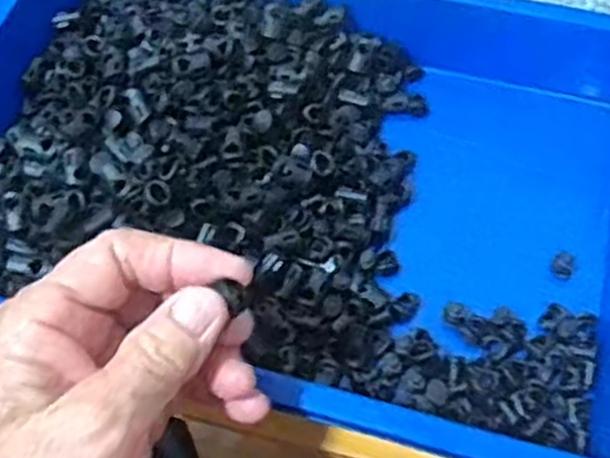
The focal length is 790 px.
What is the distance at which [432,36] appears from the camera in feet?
1.51

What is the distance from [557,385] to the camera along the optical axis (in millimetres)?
370

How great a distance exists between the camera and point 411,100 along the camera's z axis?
0.46 m

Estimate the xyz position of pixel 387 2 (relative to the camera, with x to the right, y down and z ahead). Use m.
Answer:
(0.048, -0.132, 0.451)

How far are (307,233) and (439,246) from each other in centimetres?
7.9

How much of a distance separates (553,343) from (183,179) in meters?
0.20

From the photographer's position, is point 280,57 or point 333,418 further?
point 280,57

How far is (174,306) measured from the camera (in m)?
0.28

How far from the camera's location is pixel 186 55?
0.42 metres

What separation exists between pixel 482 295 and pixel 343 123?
119 mm

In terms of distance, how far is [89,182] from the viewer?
40.2 cm

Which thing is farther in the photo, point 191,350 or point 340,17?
point 340,17

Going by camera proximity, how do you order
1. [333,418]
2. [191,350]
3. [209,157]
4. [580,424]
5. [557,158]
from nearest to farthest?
[191,350] < [333,418] < [580,424] < [209,157] < [557,158]

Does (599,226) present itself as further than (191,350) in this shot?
Yes

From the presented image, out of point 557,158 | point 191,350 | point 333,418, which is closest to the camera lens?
point 191,350

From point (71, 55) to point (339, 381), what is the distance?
235 millimetres

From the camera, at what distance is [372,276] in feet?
1.33

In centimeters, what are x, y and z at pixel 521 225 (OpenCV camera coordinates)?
(12.0, -0.2, 43.3)

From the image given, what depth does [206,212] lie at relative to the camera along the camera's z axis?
15.48 inches

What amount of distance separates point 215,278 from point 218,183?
0.12m

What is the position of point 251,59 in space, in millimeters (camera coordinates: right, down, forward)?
(-28, -92, 425)

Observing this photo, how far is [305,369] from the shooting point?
14.55 inches
